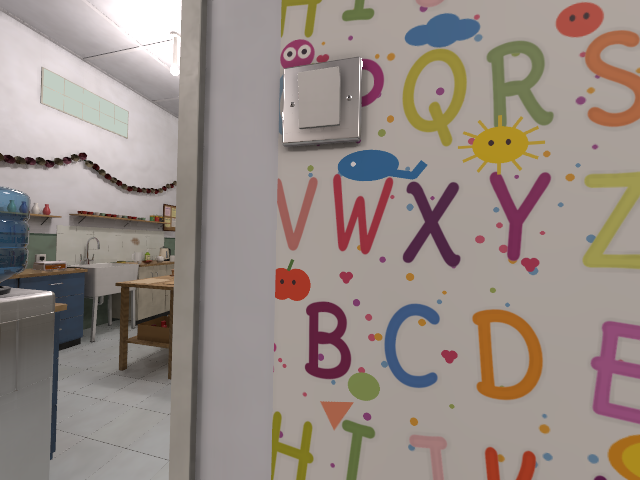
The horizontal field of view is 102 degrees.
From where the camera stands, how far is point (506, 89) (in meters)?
0.24

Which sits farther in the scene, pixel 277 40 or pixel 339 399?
pixel 277 40

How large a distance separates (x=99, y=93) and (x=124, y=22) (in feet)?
4.13

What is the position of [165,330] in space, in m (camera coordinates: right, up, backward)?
(-1.388, -0.813, -2.319)

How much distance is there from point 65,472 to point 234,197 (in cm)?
199.3

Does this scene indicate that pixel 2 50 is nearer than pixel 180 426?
No

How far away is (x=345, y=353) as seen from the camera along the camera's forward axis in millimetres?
270

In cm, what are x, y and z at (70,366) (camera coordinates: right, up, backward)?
(-232.5, -117.9, -240.5)

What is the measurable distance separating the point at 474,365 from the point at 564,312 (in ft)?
0.29

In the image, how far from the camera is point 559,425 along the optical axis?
22.3 centimetres

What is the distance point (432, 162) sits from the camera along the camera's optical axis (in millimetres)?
252

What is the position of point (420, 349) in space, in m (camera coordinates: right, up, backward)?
(0.098, -0.107, -0.252)

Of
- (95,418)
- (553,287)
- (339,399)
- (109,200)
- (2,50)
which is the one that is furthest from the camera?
(109,200)

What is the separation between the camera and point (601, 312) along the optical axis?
21.7cm

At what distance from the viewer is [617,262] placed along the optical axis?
8.48 inches

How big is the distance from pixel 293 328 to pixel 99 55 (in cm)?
467.9

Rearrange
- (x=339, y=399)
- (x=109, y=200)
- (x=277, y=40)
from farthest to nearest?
1. (x=109, y=200)
2. (x=277, y=40)
3. (x=339, y=399)

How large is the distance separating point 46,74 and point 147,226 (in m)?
2.15

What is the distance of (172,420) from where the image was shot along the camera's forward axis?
311 mm

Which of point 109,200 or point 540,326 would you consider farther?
point 109,200

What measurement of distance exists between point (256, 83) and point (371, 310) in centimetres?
28.8

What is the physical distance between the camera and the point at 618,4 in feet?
0.72

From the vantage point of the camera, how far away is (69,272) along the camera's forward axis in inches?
108.35
